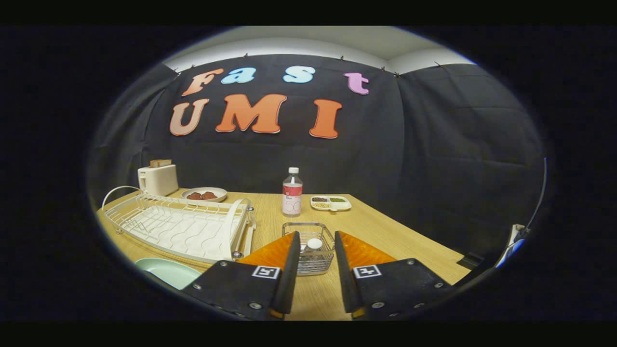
the spot at pixel <399, 263> or the spot at pixel <376, 235> in front:
the spot at pixel <399, 263>
farther from camera (the wooden table at <385, 231> vs the dish rack at <183, 226>):
the wooden table
distance camera to the spot at pixel <365, 180>:
33.3 inches
proximity winner the spot at pixel <190, 207> vs the spot at pixel <370, 264>:
the spot at pixel <370, 264>
camera-to-spot at pixel <299, 134> distance:
29.1 inches
camera depth of the spot at pixel <396, 191>:
35.1 inches
